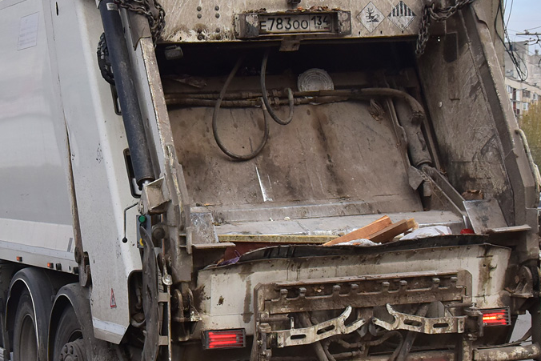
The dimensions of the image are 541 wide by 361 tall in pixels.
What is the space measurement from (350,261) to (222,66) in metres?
1.84

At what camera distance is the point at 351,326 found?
5675mm

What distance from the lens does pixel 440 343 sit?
19.8ft

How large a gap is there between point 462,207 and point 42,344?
2.82m

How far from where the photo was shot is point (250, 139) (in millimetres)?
7007

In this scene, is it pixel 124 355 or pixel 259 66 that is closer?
pixel 124 355

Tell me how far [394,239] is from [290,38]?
150cm

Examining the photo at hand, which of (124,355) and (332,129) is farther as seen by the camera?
(332,129)

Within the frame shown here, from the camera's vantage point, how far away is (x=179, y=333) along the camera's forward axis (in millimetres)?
5487

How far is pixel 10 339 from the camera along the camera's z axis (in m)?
7.90

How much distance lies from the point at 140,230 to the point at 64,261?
129 centimetres

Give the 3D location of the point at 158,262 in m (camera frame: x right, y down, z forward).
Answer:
(-0.56, 0.41, 5.43)

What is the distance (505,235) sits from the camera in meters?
6.18

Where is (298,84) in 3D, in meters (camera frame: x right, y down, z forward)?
(0.19, -0.63, 7.19)

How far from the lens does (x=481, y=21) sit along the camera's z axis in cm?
661

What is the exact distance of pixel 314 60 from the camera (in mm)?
7261

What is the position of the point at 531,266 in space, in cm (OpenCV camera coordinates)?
(145, 48, 619)

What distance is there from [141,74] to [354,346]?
1.85 m

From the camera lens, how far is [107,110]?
6.09 meters

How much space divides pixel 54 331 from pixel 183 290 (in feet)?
6.13
